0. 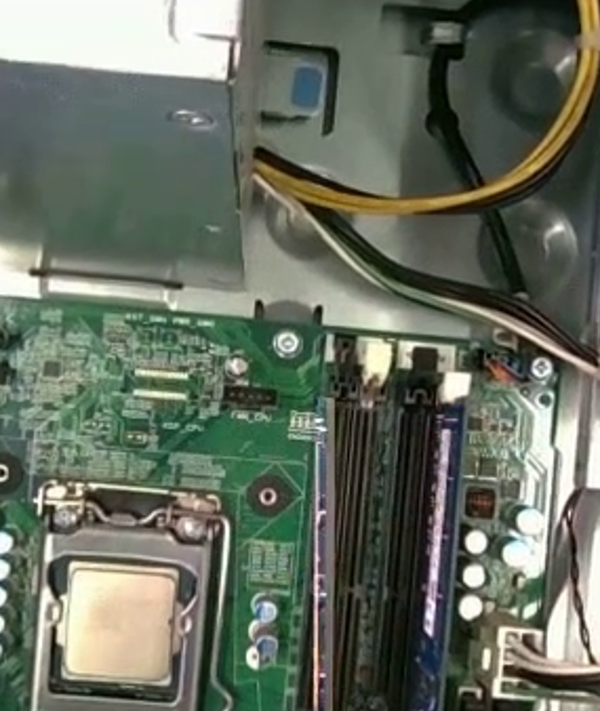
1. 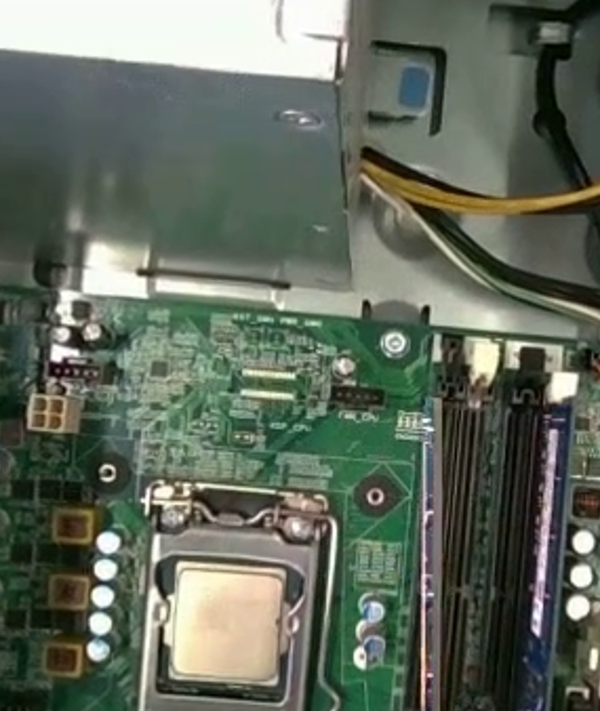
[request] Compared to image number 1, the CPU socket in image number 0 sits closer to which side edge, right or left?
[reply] left
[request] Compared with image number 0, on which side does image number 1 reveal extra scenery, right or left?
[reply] left
